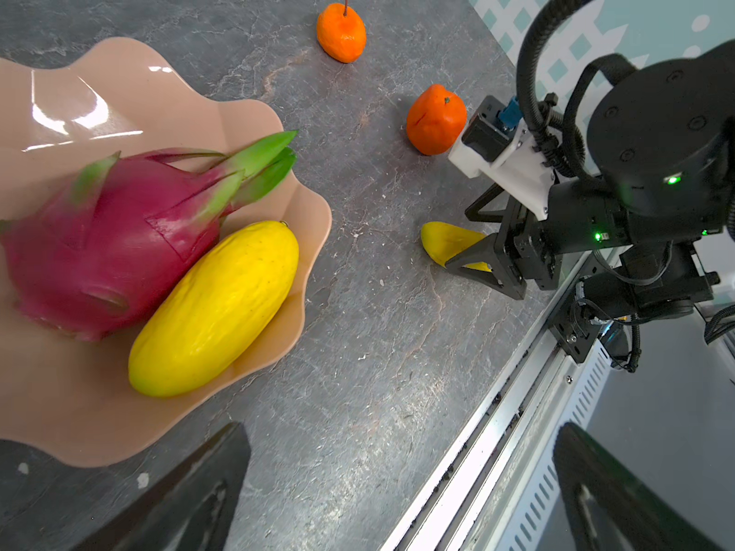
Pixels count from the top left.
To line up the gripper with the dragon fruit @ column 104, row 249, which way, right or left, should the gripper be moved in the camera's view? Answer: left
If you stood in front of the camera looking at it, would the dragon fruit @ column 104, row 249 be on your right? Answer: yes
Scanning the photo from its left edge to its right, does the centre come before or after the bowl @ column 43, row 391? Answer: after
